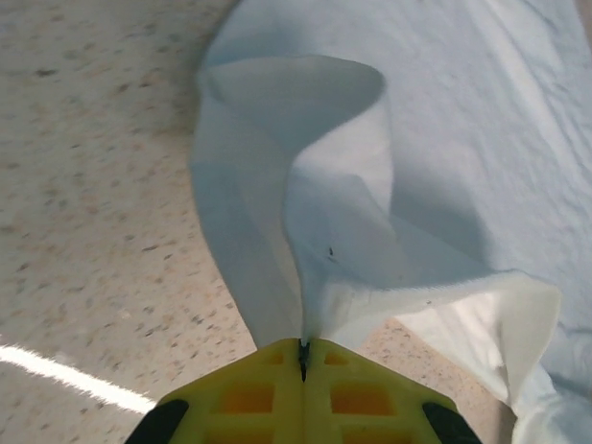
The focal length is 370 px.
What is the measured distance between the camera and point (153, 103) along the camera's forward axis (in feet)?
0.520

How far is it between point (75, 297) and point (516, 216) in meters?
0.346

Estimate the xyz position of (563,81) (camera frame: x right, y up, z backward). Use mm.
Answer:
(255, 134, -350)

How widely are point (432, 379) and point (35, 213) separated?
29.2cm

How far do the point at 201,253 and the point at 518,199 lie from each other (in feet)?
0.960

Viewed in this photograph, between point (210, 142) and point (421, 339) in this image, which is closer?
point (210, 142)

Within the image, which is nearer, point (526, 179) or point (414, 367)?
point (414, 367)

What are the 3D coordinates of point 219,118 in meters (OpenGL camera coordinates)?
(-0.035, 0.047, -0.169)

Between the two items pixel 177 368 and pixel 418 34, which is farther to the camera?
pixel 418 34

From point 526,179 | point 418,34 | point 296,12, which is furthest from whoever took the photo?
point 526,179

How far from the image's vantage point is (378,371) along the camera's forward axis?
0.239ft

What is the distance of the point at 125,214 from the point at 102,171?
0.020 m

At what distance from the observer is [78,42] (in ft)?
0.464

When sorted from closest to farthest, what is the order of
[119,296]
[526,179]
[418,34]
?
[119,296] → [418,34] → [526,179]

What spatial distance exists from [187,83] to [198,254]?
78mm

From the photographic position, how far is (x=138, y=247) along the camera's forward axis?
0.535 ft

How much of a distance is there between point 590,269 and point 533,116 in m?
0.249

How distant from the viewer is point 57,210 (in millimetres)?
145

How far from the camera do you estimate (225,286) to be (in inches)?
7.39

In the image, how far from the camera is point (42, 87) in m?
0.137

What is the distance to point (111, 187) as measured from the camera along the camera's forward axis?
0.154 meters

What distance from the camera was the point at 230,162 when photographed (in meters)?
0.168

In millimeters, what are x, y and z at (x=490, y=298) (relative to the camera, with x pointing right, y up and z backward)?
(163, -64, -309)
